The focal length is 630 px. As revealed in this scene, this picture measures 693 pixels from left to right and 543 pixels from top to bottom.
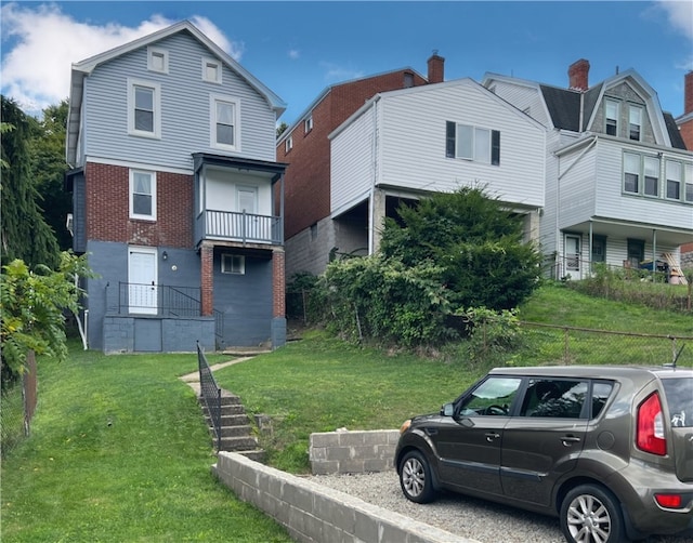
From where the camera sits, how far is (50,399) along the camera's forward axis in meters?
12.1

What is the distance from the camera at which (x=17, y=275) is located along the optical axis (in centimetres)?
742

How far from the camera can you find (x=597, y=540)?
4828mm

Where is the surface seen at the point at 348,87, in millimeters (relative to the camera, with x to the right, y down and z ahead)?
(70, -7963, 27047)

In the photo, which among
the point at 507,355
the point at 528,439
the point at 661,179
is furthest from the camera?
the point at 661,179

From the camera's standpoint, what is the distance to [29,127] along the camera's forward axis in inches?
754

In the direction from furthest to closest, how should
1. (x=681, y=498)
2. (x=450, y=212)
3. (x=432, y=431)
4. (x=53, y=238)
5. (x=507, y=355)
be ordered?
1. (x=53, y=238)
2. (x=450, y=212)
3. (x=507, y=355)
4. (x=432, y=431)
5. (x=681, y=498)

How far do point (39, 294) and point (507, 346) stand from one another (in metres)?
9.75

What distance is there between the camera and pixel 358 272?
17.8 meters

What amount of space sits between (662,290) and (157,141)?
1756 cm

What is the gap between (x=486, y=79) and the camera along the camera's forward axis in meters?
31.5

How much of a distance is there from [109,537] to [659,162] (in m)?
27.1

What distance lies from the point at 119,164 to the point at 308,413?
1493cm

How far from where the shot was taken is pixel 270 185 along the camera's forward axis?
2388 cm

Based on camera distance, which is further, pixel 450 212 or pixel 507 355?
pixel 450 212

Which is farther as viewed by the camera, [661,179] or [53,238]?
[661,179]

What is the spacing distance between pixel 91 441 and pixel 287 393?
335cm

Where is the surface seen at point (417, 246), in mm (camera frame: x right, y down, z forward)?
(1963, -704, 17359)

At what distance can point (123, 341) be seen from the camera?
63.4ft

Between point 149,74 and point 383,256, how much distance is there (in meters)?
11.5

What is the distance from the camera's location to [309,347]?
757 inches

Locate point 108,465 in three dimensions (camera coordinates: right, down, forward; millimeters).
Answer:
(-2994, 2448, 7898)
